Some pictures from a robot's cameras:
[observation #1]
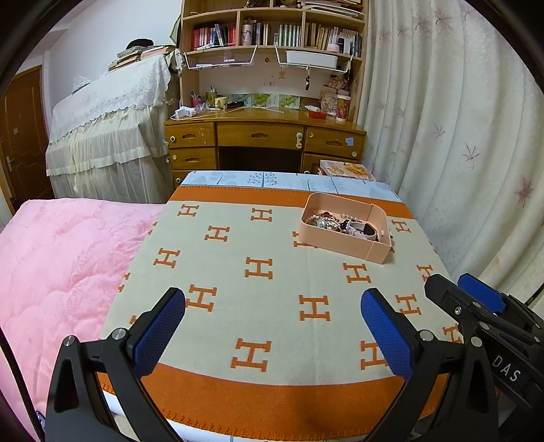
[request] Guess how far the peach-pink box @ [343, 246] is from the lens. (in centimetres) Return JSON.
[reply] {"value_cm": 37.0}
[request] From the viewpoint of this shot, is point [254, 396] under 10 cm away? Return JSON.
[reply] {"value": false}
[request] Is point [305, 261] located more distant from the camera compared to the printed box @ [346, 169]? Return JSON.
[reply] {"value": false}
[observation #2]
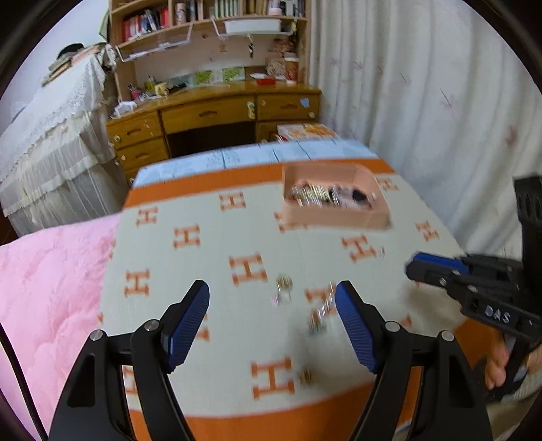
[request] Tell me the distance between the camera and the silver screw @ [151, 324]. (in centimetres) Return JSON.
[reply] {"value_cm": 7.3}
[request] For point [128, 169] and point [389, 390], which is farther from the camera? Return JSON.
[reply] {"value": "point [128, 169]"}
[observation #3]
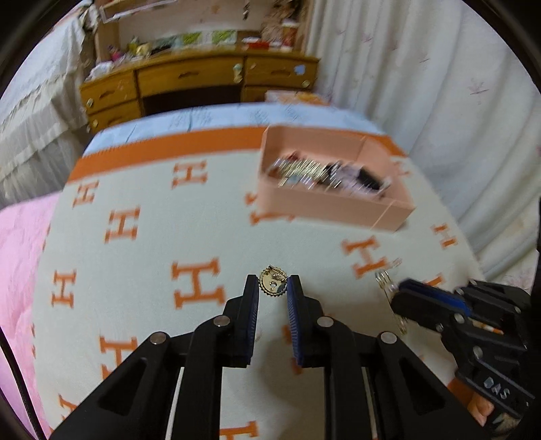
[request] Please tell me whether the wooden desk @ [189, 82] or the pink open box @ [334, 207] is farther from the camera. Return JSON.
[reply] {"value": "wooden desk"}
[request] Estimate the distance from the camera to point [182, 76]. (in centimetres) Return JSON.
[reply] {"value_cm": 67.3}
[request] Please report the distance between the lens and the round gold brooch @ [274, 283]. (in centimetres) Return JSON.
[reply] {"value_cm": 12.7}
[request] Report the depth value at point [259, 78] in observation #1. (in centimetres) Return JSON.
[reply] {"value_cm": 126.6}
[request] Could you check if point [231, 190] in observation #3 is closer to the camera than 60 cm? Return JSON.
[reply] {"value": true}
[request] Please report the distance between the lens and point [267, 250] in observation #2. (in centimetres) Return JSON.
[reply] {"value_cm": 30.6}
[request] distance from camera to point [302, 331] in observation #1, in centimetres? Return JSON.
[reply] {"value_cm": 26.6}
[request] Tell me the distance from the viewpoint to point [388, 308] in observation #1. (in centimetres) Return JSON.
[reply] {"value_cm": 8.4}
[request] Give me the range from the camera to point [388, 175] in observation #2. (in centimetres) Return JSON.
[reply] {"value_cm": 44.6}
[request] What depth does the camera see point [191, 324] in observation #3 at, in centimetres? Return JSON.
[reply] {"value_cm": 15.2}
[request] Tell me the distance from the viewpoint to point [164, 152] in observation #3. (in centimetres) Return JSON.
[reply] {"value_cm": 27.4}
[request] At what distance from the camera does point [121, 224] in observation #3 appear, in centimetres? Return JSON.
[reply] {"value_cm": 19.6}
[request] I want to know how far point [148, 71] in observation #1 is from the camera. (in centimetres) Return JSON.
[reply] {"value_cm": 88.0}
